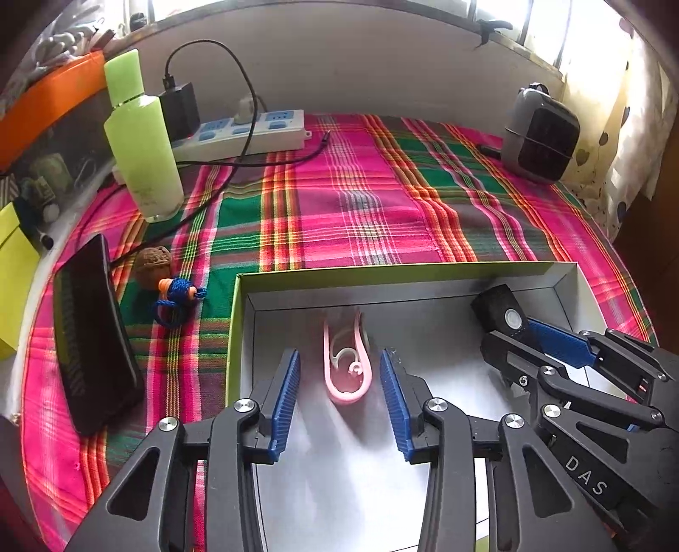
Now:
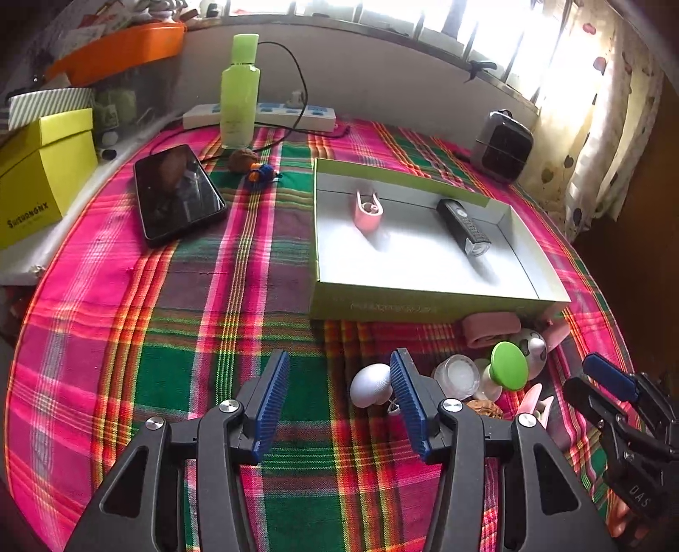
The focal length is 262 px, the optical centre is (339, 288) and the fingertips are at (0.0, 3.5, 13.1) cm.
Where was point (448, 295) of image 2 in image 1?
out of view
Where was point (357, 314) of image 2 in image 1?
out of view
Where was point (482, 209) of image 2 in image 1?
[538, 277]
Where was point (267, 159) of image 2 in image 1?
[196, 240]
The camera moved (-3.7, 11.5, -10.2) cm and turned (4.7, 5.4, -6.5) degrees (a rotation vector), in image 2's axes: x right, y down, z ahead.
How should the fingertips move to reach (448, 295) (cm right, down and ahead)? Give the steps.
In image 1: out of view, so can't triangulate
Depth by eye ~ 14.4 cm
Right of the camera ~ 6.4 cm
Down from the camera ~ 0.4 cm
From the fingertips = (right, down, depth) - fingertips = (6.4, 0.4, 14.4) - (0.0, 3.5, 13.1) = (6.4, -3.1, 1.3) cm
Would the fingertips close on that exact spot? no
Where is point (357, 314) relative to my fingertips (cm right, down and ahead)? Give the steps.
In image 1: out of view, so can't triangulate
Depth by eye ~ 15.4 cm
Right of the camera = (x - centre x) * depth / focal length = (357 - 339) * 15.4 / 262 = 1.1 cm
Down from the camera = (y - centre y) * depth / focal length = (314 - 288) * 15.4 / 262 = 1.5 cm
From the fingertips = (right, down, depth) - fingertips = (1.1, 1.5, 15.4) - (0.0, 3.5, 13.1) = (1.1, -2.0, 2.3) cm
Would the fingertips close on that exact spot? no
